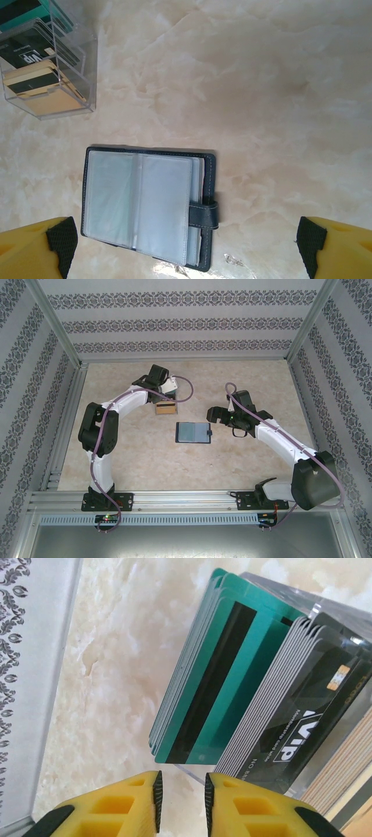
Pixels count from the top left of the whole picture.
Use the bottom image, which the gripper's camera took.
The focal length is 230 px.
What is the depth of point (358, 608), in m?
0.124
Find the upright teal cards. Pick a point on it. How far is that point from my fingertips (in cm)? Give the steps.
Where the fingertips would meet: at (184, 782), depth ≈ 9.4 cm
Upright teal cards: at (215, 674), depth ≈ 10.3 cm
Forward = object depth − fingertip depth = 10.3 − 9.4 = 0.9 cm
Right of the fingertips ≈ 1.4 cm
Down from the fingertips ≈ -4.5 cm
Straight-line distance = √(forward² + right² + down²) = √(0.9² + 1.4² + (-4.5)²) = 4.8 cm
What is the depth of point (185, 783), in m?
0.207
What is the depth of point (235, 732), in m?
0.105
